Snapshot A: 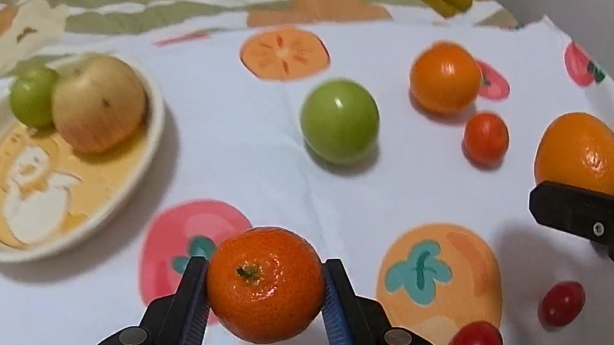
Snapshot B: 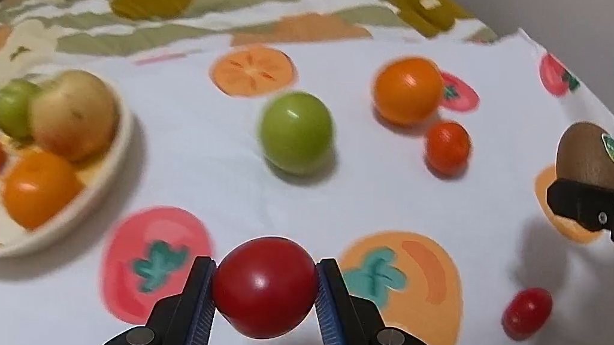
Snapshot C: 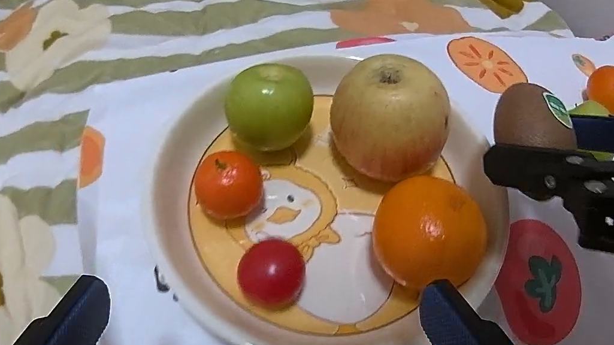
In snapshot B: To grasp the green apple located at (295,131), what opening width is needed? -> 0.051 metres
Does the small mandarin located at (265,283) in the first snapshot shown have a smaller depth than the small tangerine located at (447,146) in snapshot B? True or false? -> true
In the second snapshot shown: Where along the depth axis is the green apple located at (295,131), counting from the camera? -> 0.233 metres
